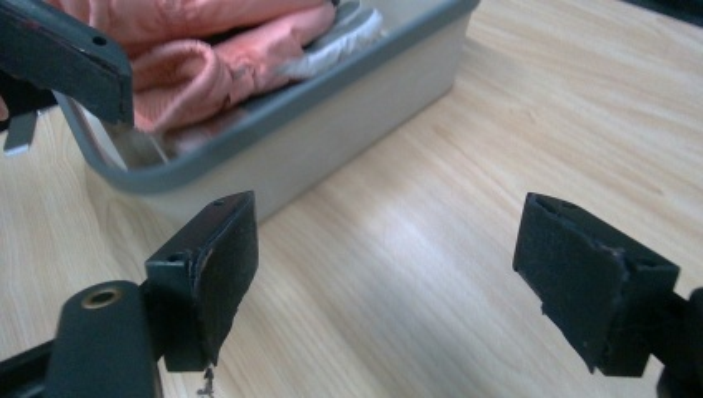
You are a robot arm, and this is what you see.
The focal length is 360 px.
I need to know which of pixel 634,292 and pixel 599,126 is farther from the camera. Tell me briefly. Pixel 599,126.
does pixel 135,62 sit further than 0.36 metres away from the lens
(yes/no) no
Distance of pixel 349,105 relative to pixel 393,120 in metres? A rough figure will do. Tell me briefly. approx 0.06 metres
